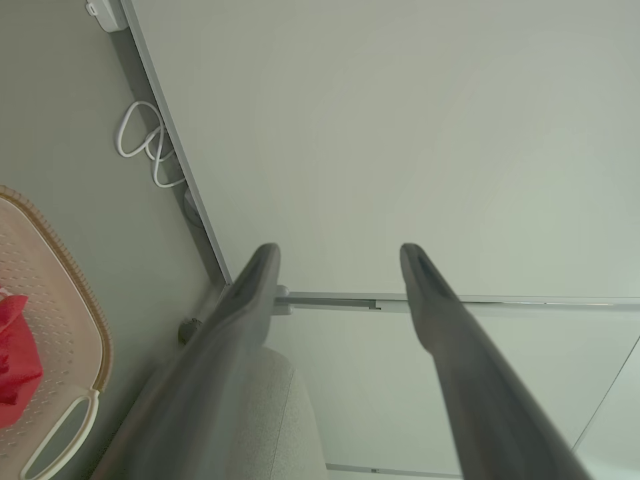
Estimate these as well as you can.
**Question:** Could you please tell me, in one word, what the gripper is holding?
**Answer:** Nothing

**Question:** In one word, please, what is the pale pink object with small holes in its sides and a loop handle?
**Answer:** Basket

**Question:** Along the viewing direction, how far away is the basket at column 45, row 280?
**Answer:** about 0.409m

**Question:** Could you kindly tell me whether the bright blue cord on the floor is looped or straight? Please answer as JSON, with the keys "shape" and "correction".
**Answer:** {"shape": "looped", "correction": "The cord is white, not bright blue."}

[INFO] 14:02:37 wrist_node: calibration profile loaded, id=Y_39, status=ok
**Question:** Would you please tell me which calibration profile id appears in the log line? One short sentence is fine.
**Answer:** The calibration profile id is Y_39.

